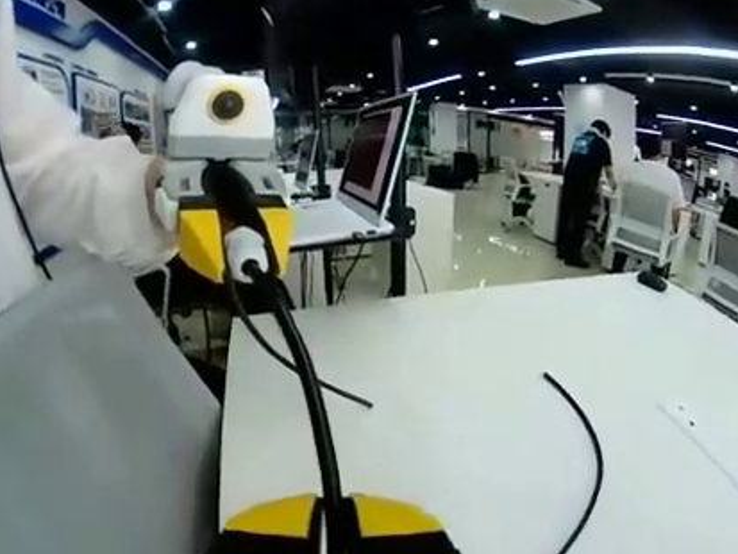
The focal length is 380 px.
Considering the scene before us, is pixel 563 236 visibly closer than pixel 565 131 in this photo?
Yes

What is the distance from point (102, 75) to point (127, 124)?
0.592 meters

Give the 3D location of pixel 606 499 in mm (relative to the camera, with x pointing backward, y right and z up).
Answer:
(-273, 247, -209)

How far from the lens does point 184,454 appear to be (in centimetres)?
32.2

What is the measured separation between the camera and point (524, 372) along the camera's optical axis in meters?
0.493

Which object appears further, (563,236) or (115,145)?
(563,236)

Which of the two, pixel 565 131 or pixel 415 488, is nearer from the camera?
pixel 415 488

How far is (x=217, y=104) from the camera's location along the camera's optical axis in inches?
9.18

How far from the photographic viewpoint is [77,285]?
0.904ft

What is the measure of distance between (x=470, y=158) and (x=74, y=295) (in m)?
5.942

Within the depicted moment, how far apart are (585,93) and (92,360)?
6812mm

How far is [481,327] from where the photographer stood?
622mm

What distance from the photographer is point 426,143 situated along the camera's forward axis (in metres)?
5.734

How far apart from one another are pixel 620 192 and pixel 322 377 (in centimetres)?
278.6

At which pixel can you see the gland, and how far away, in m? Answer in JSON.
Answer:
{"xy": [247, 261], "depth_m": 0.182}

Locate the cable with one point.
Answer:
[326, 490]

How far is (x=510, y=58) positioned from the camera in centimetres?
460.0

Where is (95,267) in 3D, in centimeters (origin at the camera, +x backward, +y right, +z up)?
(-30.8, -27.3, 2.0)

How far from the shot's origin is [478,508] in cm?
28.7
